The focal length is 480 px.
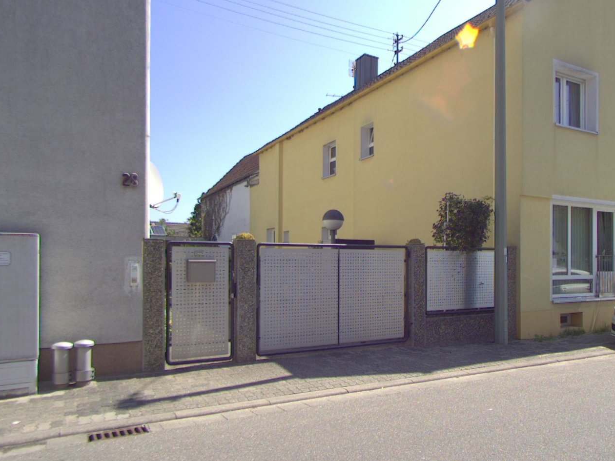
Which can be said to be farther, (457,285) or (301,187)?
(301,187)

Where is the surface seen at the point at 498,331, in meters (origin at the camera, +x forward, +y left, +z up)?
(8.82, -3.63, -1.84)

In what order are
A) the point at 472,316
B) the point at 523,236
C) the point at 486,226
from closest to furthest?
the point at 472,316 < the point at 523,236 < the point at 486,226

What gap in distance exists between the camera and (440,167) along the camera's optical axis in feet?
38.5

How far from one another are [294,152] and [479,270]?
11.2 metres

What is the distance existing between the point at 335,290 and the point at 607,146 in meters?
7.86

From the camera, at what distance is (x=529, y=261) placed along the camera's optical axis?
32.0 ft

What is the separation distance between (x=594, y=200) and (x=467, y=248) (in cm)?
424

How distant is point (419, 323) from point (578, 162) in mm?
5499

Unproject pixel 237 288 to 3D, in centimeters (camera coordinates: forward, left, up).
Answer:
(702, 101, -80)

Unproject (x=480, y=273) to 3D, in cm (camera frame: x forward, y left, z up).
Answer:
(939, -346, -82)

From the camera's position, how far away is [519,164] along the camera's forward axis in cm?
963

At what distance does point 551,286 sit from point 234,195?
63.4 ft

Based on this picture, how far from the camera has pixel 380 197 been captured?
14.0 m

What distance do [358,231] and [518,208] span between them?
609 cm

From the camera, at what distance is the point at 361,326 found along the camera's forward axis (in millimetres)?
8011

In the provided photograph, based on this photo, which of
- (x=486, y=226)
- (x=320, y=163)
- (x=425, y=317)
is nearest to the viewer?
(x=425, y=317)

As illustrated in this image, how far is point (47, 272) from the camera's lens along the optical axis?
6.03m

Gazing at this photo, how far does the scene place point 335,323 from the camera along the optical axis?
7.82 metres

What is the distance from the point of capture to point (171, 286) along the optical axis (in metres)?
6.75

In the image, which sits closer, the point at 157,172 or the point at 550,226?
the point at 157,172

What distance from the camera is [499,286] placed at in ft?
29.2

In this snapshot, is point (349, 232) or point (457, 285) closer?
point (457, 285)
